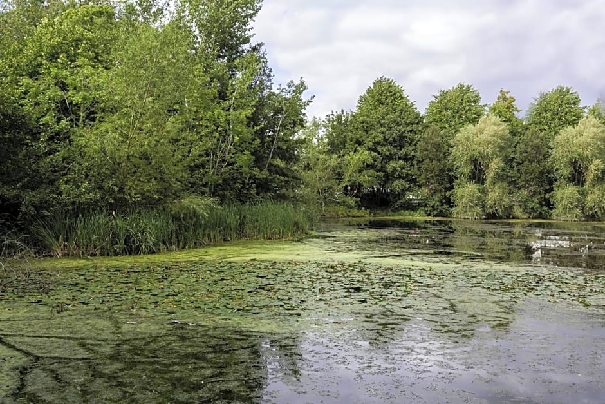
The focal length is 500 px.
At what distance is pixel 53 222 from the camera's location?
992 cm

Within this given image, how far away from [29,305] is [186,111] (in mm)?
8991

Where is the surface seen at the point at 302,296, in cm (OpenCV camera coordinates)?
(0, 124, 657)

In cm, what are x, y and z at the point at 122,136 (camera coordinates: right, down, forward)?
(-400, -145, 1115)

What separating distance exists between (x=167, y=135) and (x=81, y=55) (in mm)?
4333

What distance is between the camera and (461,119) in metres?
39.6

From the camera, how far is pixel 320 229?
20.4m

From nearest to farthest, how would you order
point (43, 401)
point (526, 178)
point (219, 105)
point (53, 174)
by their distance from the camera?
point (43, 401) < point (53, 174) < point (219, 105) < point (526, 178)

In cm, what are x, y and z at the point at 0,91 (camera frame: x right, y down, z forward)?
(-569, -209, 945)

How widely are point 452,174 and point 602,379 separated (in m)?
30.9

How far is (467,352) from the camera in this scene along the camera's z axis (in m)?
4.36

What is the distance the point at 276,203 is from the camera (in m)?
17.2

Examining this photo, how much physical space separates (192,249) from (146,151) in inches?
97.2

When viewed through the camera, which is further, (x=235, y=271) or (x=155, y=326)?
(x=235, y=271)

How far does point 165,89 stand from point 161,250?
3772 millimetres

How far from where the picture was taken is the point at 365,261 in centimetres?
1012

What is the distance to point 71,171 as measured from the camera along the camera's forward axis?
1055cm

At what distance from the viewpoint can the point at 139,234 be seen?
413 inches

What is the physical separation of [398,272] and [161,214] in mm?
5731

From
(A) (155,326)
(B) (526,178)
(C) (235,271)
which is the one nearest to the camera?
(A) (155,326)

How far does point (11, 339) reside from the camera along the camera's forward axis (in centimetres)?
450

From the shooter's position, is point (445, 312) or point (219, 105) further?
point (219, 105)

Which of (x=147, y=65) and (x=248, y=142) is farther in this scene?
(x=248, y=142)
